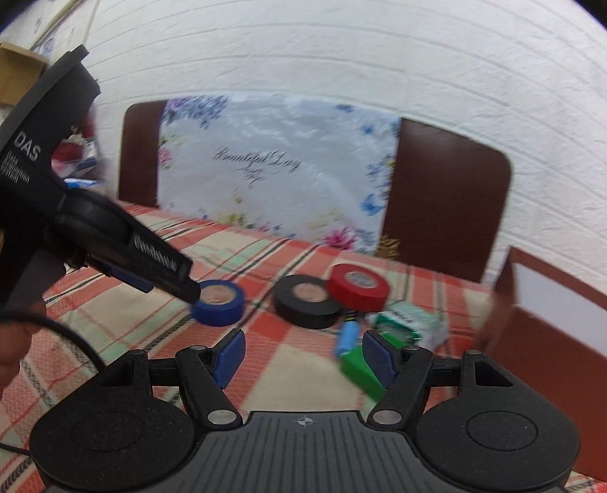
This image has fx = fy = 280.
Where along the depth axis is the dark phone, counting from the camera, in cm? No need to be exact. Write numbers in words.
No dark phone visible
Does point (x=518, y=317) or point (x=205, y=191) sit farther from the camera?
Point (x=205, y=191)
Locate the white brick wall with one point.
(x=342, y=49)
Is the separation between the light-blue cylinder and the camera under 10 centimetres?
No
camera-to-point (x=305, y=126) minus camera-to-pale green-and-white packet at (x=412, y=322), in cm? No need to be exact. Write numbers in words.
Seventeen centimetres
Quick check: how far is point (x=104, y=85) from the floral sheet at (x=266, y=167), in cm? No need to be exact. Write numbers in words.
Sixty-one centimetres
